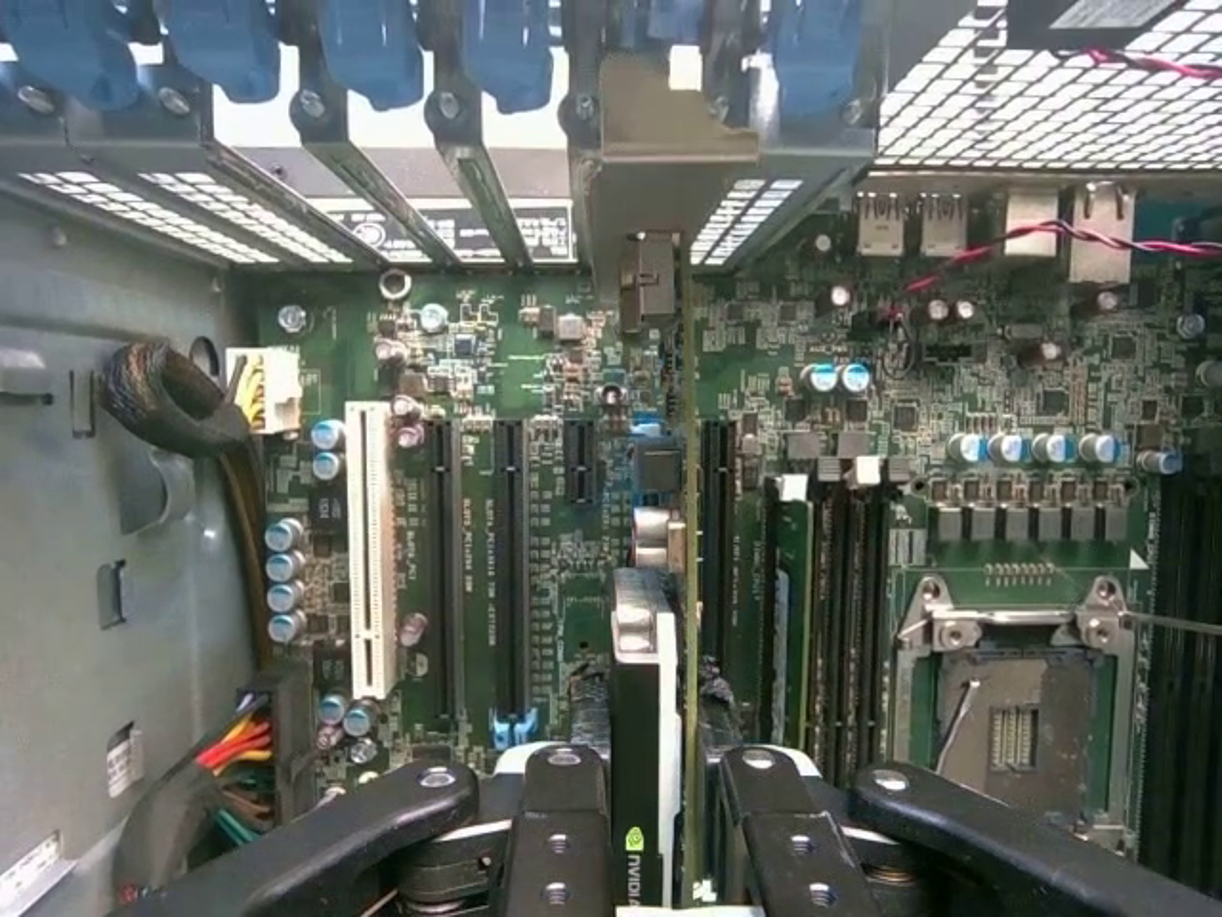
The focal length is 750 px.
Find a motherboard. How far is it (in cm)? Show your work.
Position in the image: (936, 463)
Opposite edges: (268, 478), (1155, 543)
Span in pixels = sqrt((1155 - 268)^2 + (543 - 478)^2) = 889 px
True span: about 27.4 cm
Distance = focal length * true span / span in pixels = 750 * 27.4 / 889 = 23.1 cm
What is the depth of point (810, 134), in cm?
11.4
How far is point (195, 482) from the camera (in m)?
0.202
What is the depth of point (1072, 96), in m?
0.142
